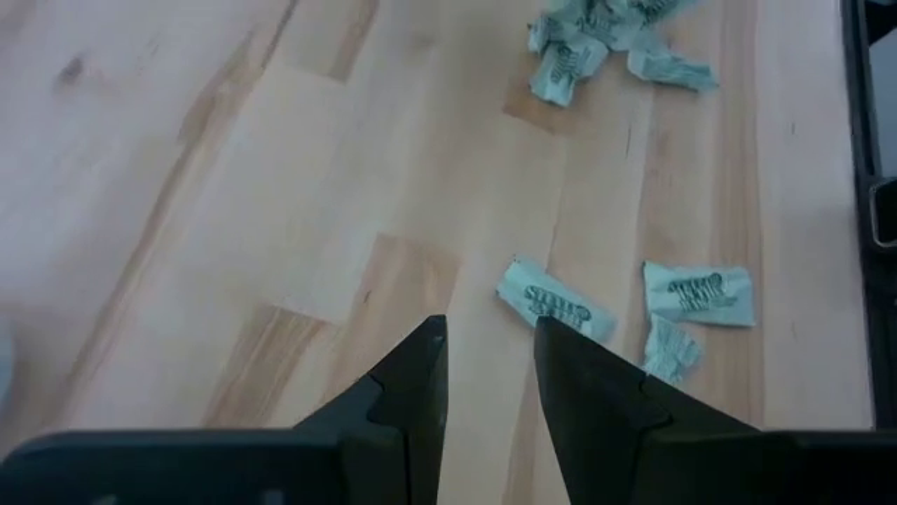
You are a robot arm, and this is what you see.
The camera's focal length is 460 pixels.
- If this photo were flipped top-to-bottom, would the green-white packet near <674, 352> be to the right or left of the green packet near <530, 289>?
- Right.
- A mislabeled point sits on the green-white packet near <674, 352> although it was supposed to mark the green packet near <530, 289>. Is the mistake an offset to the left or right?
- Right.
